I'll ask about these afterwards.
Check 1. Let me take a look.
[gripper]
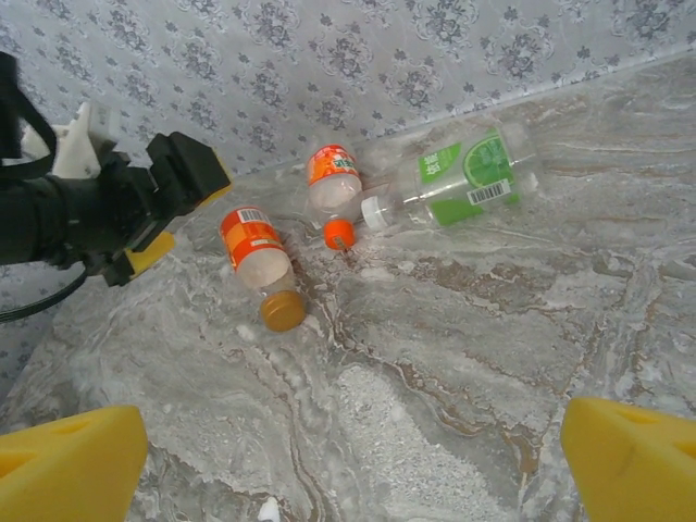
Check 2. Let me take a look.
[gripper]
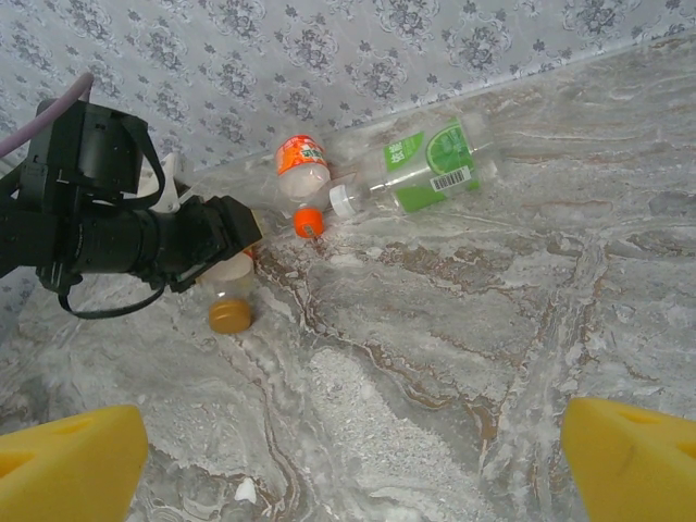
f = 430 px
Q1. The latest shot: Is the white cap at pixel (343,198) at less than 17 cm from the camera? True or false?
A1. false

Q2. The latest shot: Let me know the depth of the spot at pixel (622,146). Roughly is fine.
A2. 36 cm

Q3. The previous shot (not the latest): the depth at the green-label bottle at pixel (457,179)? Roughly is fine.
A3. 36 cm

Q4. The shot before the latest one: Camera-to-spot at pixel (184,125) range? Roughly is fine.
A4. 61 cm

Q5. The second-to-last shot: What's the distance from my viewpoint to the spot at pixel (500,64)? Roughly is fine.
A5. 45 cm

